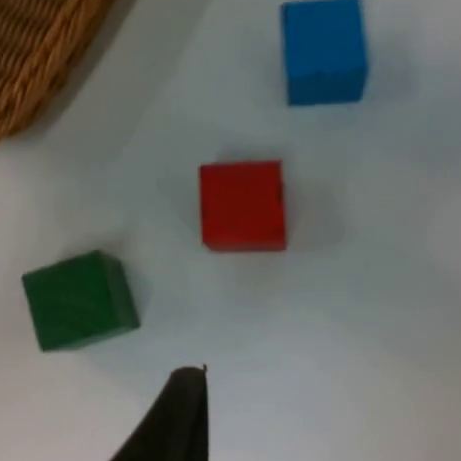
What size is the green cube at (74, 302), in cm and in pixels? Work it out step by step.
Actual size ~ 6.1 cm
Edges: (32, 316), (127, 286)
Apparent size = sqrt((127 - 32)**2 + (316 - 286)**2) = 100 px
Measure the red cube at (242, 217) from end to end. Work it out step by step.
Actual size ~ 5.3 cm
Edges: (241, 162), (244, 250)
Apparent size = sqrt((244 - 241)**2 + (250 - 162)**2) = 88 px
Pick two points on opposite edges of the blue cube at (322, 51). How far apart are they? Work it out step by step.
Actual size ~ 4.9 cm
Edges: (284, 54), (365, 48)
Apparent size = sqrt((365 - 284)**2 + (54 - 48)**2) = 81 px
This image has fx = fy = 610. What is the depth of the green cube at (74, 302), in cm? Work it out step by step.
Depth = focal length * actual size / apparent size = 610 * 6.1 / 100 = 37.2 cm
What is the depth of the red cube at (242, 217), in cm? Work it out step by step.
Depth = focal length * actual size / apparent size = 610 * 5.3 / 88 = 36.7 cm
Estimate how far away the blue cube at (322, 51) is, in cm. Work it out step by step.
Depth = focal length * actual size / apparent size = 610 * 4.9 / 81 = 36.9 cm
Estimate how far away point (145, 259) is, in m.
0.407
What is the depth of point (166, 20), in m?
0.438
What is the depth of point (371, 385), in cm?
37.9
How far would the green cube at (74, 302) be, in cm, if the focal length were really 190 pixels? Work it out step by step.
Depth = focal length * actual size / apparent size = 190 * 6.1 / 100 = 11.6 cm
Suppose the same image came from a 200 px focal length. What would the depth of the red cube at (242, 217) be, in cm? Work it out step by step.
Depth = focal length * actual size / apparent size = 200 * 5.3 / 88 = 12.0 cm
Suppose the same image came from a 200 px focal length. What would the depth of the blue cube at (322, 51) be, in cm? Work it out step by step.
Depth = focal length * actual size / apparent size = 200 * 4.9 / 81 = 12.1 cm
